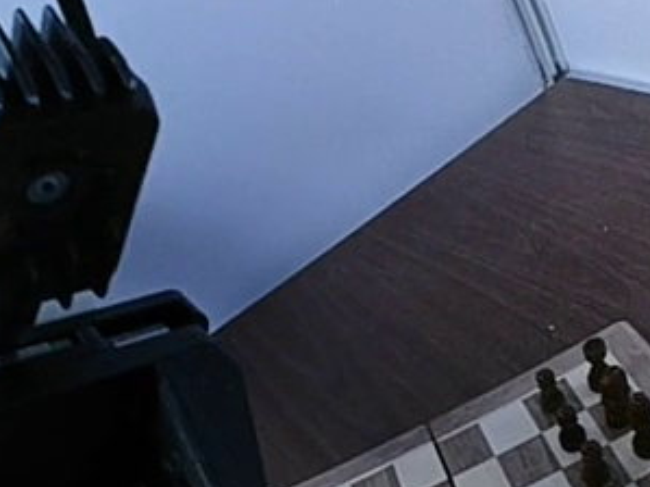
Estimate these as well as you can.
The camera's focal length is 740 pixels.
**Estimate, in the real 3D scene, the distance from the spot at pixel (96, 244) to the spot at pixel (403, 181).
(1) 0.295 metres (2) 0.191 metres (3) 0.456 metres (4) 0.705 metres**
(4) 0.705 metres

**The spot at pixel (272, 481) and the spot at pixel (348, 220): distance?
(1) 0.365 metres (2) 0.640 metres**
(1) 0.365 metres

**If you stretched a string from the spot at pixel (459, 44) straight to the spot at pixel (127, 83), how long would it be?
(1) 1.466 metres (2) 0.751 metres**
(2) 0.751 metres

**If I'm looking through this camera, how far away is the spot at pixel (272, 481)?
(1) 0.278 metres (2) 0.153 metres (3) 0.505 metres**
(3) 0.505 metres

